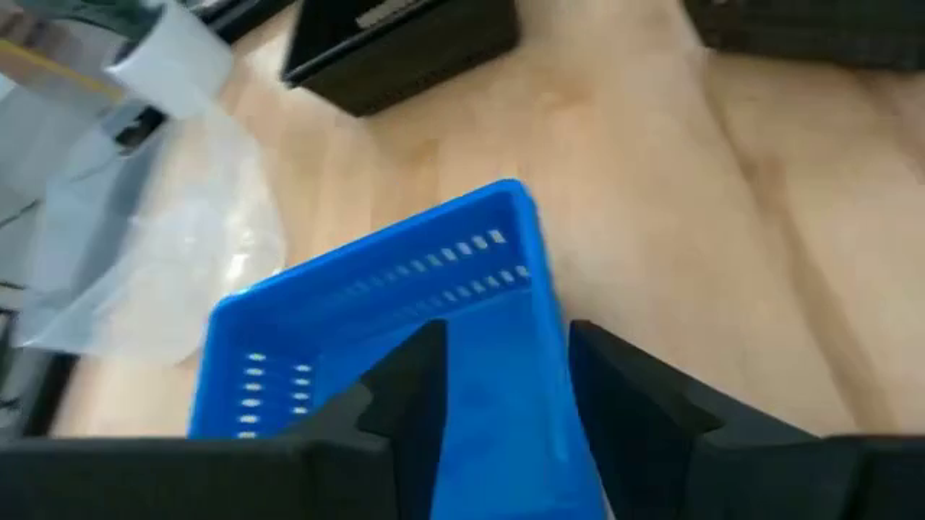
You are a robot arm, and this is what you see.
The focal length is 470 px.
the blue basket at pixel column 451, row 266 L/R:
left
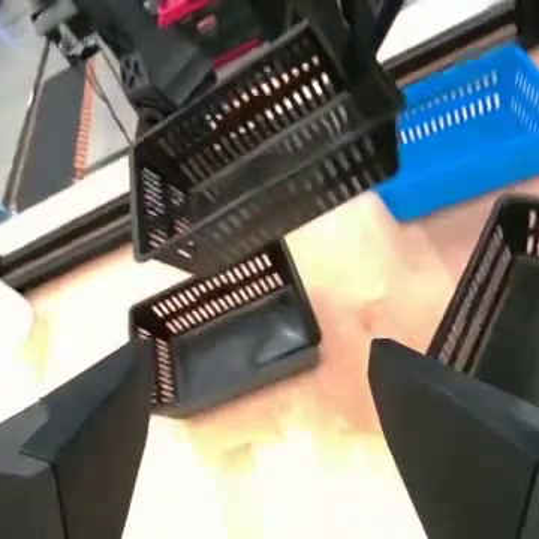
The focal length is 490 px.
the blue basket at pixel column 487, row 119 L/R:
right
